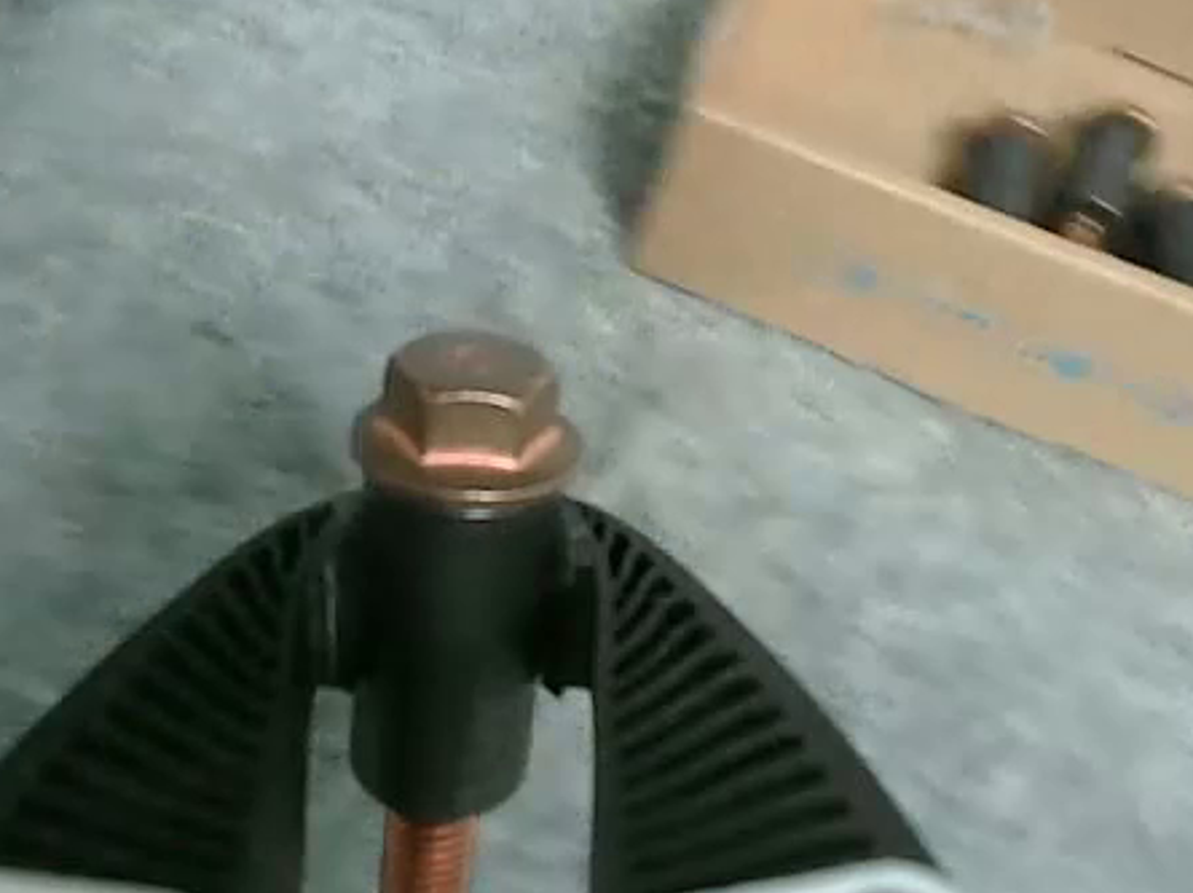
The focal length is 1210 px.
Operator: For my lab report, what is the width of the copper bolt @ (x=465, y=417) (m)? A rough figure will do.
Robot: Approximately 0.02 meters.
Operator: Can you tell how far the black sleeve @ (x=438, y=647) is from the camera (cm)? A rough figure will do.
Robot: About 11 centimeters from the camera.
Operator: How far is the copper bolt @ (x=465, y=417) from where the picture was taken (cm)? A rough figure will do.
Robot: 11 centimeters from the camera.
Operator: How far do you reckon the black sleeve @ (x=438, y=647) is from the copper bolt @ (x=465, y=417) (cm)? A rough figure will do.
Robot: It's about 2 centimeters.
